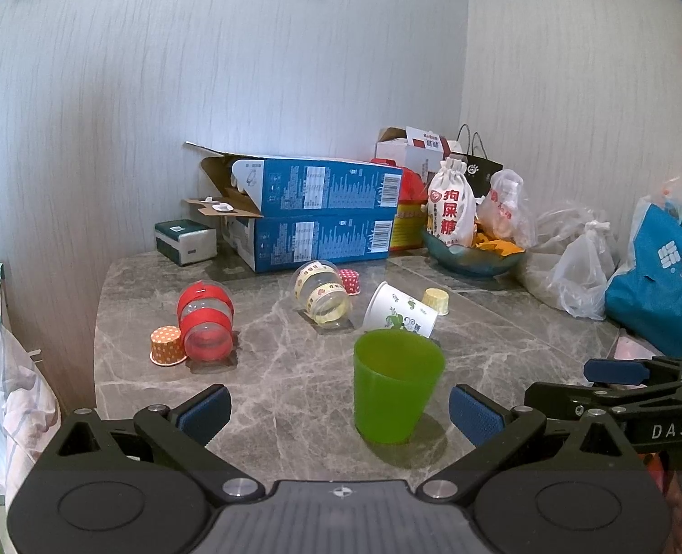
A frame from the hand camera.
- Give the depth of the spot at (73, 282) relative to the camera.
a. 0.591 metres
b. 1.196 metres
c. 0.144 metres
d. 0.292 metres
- a
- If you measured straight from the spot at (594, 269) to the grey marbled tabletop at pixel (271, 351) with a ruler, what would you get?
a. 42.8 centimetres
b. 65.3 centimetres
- b
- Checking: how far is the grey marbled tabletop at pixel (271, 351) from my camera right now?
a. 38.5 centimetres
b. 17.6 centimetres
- a
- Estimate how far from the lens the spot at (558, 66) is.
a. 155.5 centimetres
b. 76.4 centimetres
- b
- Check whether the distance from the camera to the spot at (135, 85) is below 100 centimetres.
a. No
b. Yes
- b
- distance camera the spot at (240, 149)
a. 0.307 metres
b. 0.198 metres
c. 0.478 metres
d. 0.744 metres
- d
